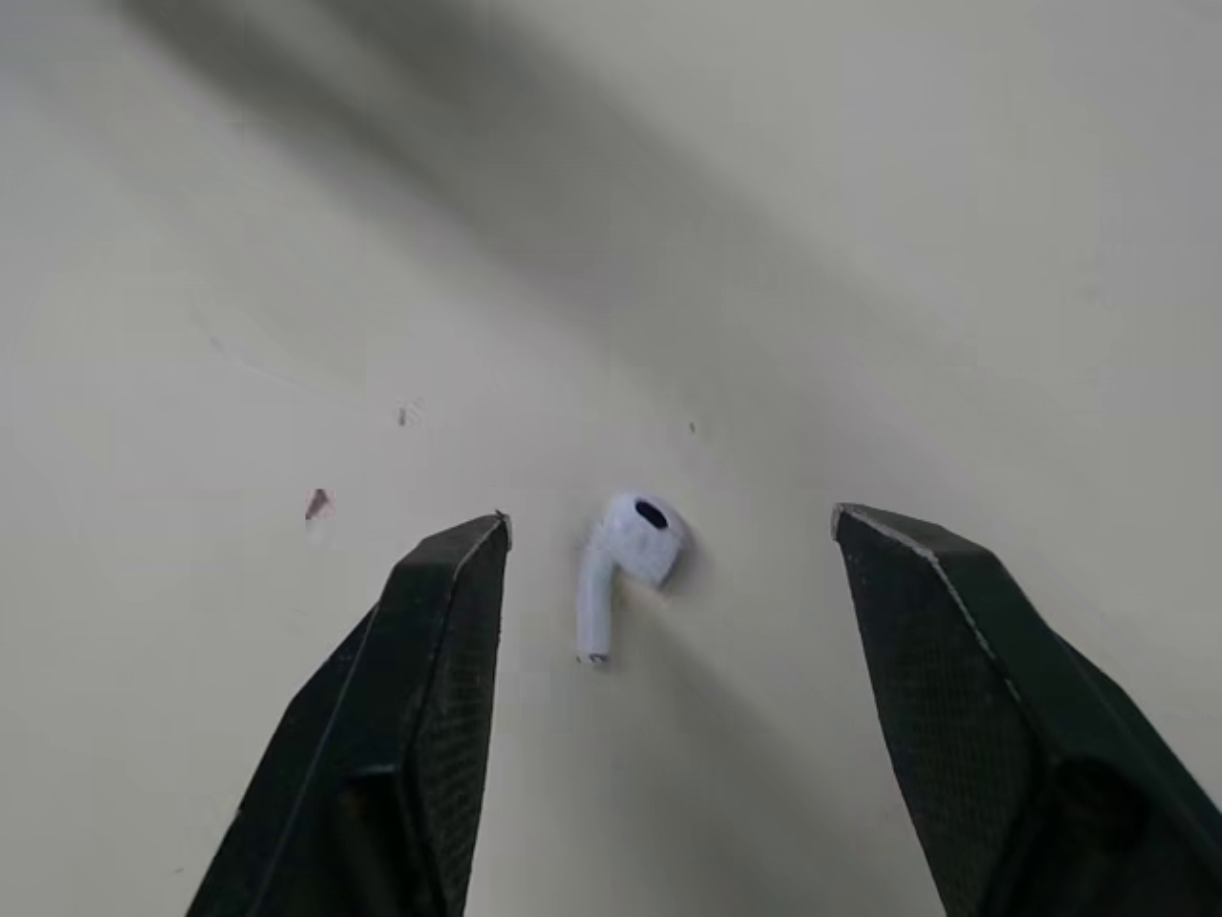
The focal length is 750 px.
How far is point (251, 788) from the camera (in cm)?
6.1
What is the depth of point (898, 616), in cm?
8.3
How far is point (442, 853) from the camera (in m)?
0.067
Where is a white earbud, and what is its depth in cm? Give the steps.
Pixel: (638, 539)
Edge pixels: (578, 638), (661, 503)
Span in pixels = √((661 − 578)² + (638 − 503)²) = 158 px
Real span ≈ 3.0 cm
Depth = focal length × real span / span in pixels = 750 × 3.0 / 158 = 14.2 cm
